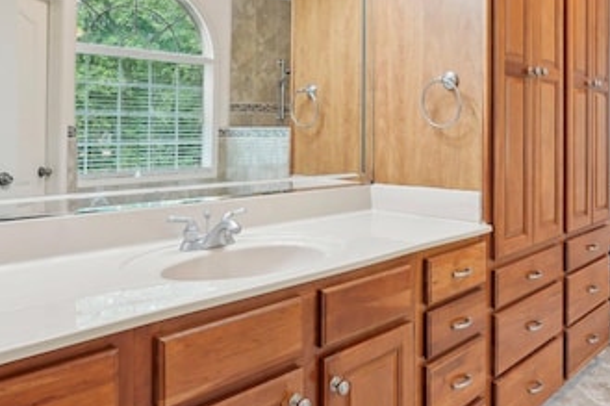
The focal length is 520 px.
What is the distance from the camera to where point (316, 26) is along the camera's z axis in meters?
1.96

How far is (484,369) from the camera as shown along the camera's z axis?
178 centimetres

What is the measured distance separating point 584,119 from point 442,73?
0.90m

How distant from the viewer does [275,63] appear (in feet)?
6.19

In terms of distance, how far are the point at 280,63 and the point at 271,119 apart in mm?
209

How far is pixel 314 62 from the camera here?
197 cm

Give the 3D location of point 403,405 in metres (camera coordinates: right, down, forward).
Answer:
(0.29, 0.56, 1.51)

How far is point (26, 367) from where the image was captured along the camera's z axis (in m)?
0.94

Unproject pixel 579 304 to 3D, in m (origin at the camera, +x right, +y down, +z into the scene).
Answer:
(1.24, 0.46, 2.23)

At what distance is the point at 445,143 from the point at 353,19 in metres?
0.65

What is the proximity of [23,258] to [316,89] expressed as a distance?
1.07m

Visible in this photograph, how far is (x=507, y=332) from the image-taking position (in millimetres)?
1828

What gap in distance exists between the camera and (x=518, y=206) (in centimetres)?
181

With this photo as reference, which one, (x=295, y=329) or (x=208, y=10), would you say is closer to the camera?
(x=295, y=329)

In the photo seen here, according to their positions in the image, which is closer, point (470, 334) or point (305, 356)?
point (305, 356)

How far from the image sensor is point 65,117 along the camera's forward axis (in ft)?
4.91

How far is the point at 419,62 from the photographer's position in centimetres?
183

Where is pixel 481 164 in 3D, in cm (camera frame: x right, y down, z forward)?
(60, -13, 169)

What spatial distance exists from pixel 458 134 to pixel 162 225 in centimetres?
99

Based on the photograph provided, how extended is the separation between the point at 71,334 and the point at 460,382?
3.95ft

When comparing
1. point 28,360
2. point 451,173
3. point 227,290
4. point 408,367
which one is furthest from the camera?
point 451,173

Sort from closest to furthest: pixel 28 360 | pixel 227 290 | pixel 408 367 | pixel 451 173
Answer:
1. pixel 28 360
2. pixel 227 290
3. pixel 408 367
4. pixel 451 173

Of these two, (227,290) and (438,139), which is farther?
(438,139)
